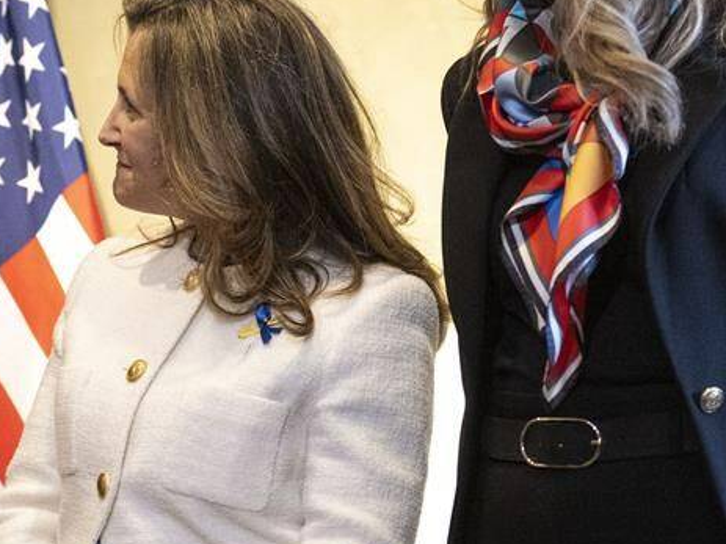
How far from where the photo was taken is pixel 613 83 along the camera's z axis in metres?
1.75

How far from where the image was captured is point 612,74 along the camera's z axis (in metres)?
1.75

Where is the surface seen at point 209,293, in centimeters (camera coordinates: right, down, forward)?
(-17, 2, 222)

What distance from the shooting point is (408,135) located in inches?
151

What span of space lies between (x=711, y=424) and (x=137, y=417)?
731 millimetres

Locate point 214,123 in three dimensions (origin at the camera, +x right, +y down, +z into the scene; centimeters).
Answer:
(-17, -17, 225)

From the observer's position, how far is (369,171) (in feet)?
7.57

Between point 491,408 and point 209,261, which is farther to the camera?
point 209,261

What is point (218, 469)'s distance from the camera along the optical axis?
6.96ft

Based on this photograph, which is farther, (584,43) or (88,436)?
(88,436)

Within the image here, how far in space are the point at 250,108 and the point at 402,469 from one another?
0.45 meters

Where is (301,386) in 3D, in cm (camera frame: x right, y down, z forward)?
(-7, 12, 214)

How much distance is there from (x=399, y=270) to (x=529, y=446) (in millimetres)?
505

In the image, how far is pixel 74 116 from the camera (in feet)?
11.2

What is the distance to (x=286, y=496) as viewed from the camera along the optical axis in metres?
2.14

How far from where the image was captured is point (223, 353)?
219 cm

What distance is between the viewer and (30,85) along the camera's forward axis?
342 centimetres

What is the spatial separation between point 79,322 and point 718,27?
888 millimetres

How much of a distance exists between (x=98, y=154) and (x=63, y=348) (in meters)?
1.45

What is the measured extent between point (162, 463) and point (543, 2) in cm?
63

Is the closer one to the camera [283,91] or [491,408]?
[491,408]
